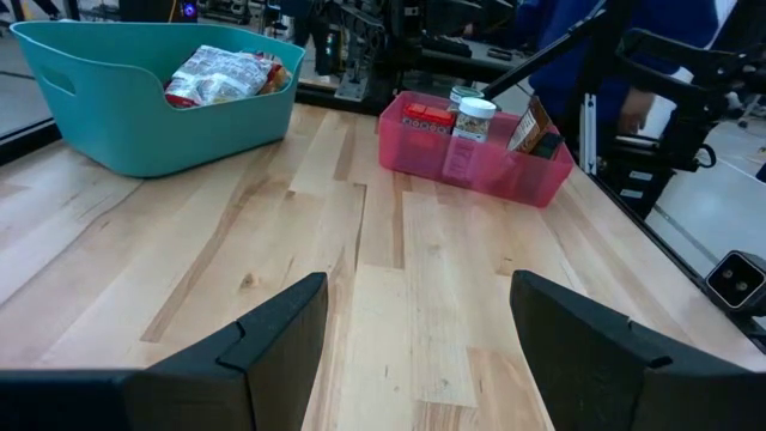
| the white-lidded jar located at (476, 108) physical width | 38 millimeters |
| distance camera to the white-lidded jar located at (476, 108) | 469 millimeters |
